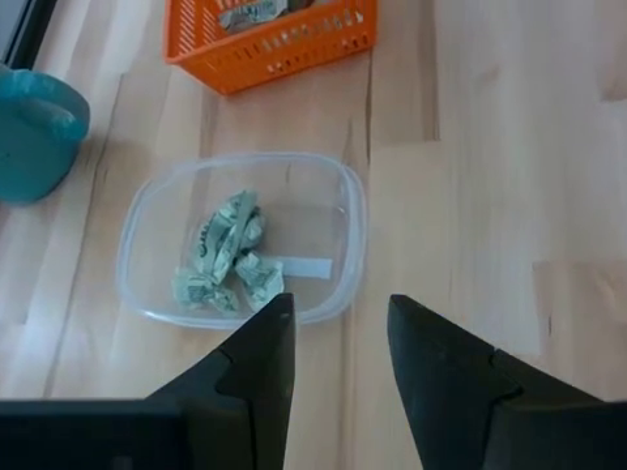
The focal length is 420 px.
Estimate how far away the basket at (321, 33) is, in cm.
29.5
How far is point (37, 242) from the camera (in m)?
0.35
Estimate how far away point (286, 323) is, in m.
0.09
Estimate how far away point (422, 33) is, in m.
0.29
